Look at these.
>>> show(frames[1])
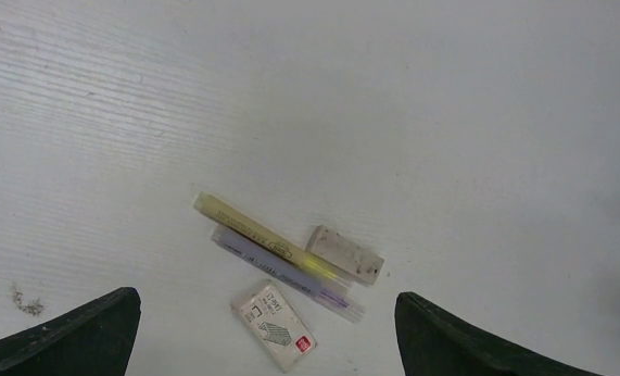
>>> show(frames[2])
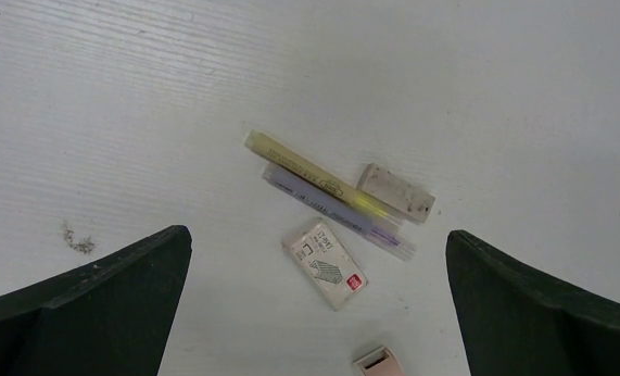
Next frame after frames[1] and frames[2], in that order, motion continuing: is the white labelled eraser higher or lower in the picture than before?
higher
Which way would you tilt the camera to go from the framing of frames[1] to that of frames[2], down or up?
down
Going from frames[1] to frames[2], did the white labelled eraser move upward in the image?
yes
